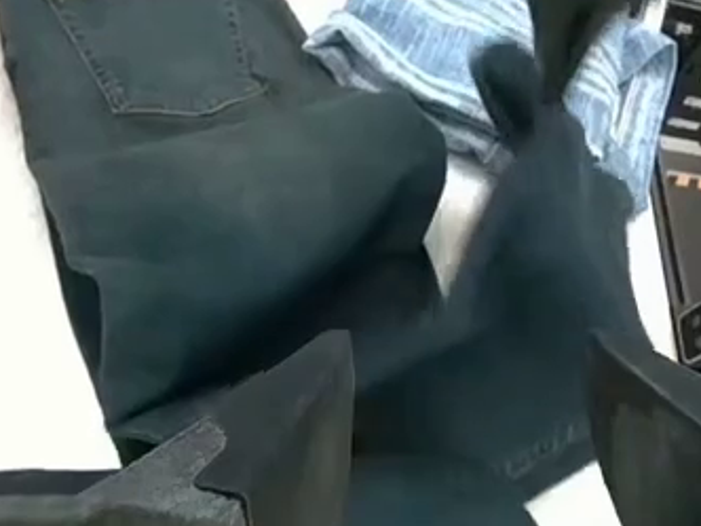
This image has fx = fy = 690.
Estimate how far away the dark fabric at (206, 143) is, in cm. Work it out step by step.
True size ≈ 24.5 cm
Endpoints: (41, 188), (385, 95)
Size in the image = √((385 − 41)² + (188 − 95)²) = 356 px
Distance from the camera = focal length × true size / size in the image = 690 × 24.5 / 356 = 47.5 cm
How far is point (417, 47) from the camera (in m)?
0.62
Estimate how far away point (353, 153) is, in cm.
48.7
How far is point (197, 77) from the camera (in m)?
0.56
